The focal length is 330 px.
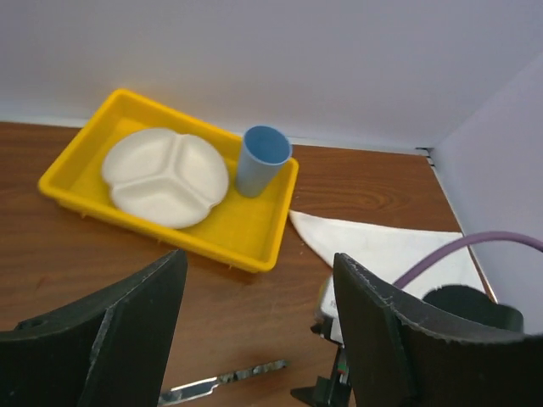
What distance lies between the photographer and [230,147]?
65.0cm

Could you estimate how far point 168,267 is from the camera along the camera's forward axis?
0.407ft

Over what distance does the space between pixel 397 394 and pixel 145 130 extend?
62.4cm

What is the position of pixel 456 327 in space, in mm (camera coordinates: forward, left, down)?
(71, -39, 26)

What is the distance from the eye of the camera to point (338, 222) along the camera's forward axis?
2.273ft

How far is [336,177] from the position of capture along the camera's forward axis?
76.1 cm

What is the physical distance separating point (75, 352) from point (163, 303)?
5.2 cm

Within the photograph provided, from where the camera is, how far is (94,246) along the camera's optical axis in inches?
20.23

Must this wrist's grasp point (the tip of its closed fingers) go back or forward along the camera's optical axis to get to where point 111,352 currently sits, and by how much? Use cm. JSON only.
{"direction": "back", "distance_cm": 6.8}

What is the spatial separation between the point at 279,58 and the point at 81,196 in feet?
1.39

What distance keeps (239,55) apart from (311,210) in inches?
12.92

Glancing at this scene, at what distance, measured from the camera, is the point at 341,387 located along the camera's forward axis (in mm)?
302

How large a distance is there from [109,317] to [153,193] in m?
0.52

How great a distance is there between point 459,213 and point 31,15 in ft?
3.21

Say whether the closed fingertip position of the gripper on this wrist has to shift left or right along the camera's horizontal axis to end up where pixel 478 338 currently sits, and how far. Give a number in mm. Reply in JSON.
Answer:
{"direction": "right", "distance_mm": 44}

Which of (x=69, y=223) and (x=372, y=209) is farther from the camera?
(x=372, y=209)

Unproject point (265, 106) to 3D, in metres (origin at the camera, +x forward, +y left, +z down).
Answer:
(0.712, 0.026, -0.215)

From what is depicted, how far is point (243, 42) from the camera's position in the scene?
22.64 inches

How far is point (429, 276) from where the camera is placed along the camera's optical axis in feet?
2.30

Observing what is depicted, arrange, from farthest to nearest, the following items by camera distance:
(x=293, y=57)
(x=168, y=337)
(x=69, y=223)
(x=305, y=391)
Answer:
(x=293, y=57)
(x=69, y=223)
(x=305, y=391)
(x=168, y=337)

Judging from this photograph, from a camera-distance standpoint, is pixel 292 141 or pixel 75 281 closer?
pixel 75 281

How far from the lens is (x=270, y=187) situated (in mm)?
679

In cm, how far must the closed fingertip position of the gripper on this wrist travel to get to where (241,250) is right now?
44.7

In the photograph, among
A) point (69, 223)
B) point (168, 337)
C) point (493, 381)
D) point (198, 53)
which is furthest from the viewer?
point (198, 53)

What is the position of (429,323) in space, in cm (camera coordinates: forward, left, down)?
(7.4, -3.4, 2.6)

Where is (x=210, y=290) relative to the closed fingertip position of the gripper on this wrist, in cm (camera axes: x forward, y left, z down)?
(39.0, 10.0, 11.3)

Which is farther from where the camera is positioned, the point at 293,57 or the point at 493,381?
the point at 293,57
